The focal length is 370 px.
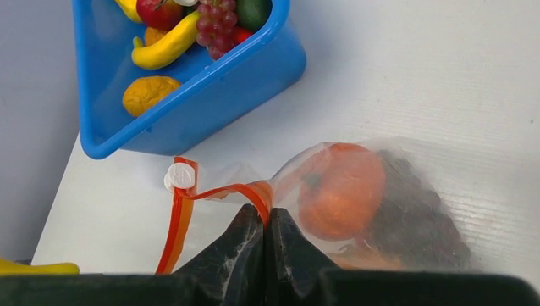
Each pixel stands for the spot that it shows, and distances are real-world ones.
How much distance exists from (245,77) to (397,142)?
0.178 meters

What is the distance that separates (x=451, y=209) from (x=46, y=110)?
69.9 centimetres

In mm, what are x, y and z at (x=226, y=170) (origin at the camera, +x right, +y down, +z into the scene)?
(-57, 24, 485)

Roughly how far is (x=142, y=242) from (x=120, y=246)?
0.162 feet

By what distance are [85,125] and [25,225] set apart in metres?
0.379

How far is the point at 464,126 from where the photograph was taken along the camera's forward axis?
350 mm

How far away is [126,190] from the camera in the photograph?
0.584 metres

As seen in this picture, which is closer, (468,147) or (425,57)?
(468,147)

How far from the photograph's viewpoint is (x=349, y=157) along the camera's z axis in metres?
0.396

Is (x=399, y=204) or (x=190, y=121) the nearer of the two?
(x=399, y=204)

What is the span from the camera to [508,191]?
12.44 inches

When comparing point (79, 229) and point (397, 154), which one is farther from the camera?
point (79, 229)

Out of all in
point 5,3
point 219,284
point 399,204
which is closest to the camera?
point 219,284

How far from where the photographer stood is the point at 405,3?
0.420 metres

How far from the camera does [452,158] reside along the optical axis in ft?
1.138

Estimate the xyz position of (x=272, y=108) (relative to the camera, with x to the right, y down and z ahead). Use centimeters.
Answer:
(0.4, -5.8, 47.7)

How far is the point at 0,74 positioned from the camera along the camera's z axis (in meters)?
0.621

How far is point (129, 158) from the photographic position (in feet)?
1.979

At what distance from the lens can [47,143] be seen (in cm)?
69.9

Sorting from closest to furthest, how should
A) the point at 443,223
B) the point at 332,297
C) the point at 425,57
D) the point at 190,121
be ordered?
the point at 332,297, the point at 443,223, the point at 425,57, the point at 190,121

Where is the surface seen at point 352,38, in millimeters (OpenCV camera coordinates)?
(99, -137, 443)

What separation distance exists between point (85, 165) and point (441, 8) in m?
0.613

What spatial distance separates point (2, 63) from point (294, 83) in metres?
0.513
